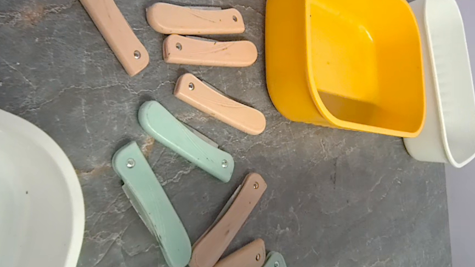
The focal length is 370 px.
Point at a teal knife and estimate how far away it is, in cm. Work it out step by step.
Pixel: (141, 186)
Edges: (120, 149), (186, 265)
Apparent span = sqrt((186 - 120)^2 + (265 - 149)^2) = 133 px
Actual span: about 9.8 cm
Distance = focal length * actual span / apparent span = 370 * 9.8 / 133 = 27.3 cm
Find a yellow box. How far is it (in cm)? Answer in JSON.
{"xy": [342, 38], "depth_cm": 47.9}
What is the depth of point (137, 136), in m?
0.275
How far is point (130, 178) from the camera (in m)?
0.260
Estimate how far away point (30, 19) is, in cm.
23.6
